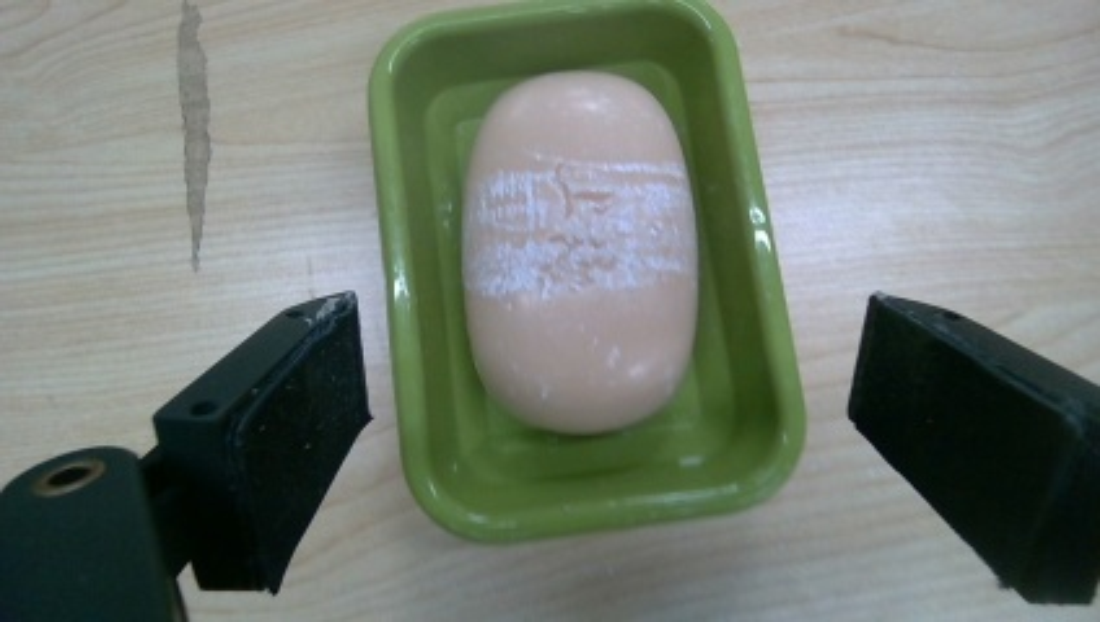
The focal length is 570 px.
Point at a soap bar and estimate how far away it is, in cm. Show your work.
Location: (579, 213)
Endpoints: (579, 73), (579, 431)
Span in the image = 431 - 73 = 358 px
Actual span ≈ 8.7 cm
Depth = focal length × actual span / span in the image = 570 × 8.7 / 358 = 13.9 cm
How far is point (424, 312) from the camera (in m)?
0.136
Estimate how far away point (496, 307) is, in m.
0.129
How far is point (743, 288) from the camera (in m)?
0.134
